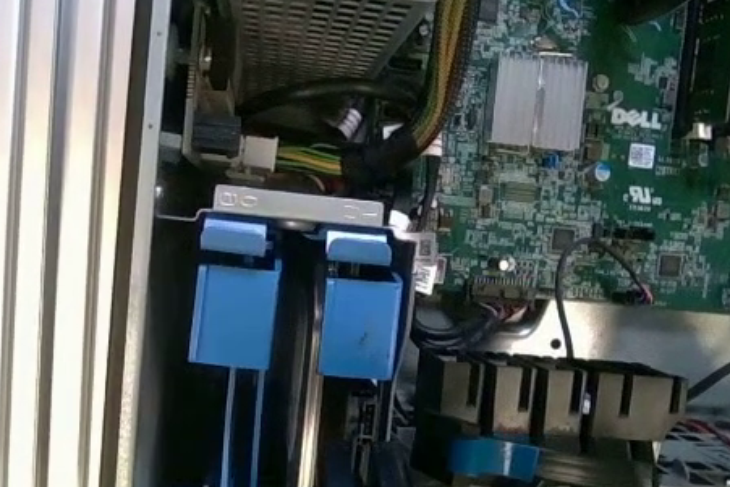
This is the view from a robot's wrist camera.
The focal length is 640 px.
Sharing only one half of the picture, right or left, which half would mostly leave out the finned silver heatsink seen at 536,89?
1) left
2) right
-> 1) left
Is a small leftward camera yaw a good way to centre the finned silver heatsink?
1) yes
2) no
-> 2) no
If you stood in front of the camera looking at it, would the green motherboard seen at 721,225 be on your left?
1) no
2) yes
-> 2) yes
